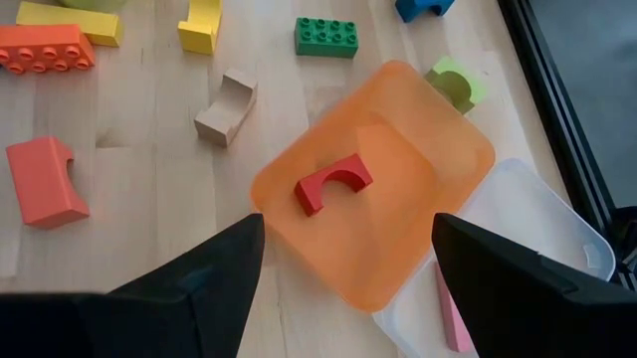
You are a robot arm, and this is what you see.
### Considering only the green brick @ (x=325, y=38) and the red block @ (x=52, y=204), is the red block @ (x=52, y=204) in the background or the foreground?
the foreground

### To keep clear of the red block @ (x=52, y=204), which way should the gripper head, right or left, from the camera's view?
right

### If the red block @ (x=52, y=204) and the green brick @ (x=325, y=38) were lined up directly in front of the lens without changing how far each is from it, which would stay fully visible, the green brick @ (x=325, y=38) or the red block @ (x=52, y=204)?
the red block

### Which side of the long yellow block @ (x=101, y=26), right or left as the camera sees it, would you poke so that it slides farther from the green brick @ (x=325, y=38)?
right

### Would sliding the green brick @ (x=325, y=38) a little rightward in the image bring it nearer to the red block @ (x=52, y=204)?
no

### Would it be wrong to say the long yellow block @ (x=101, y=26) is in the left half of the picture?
no

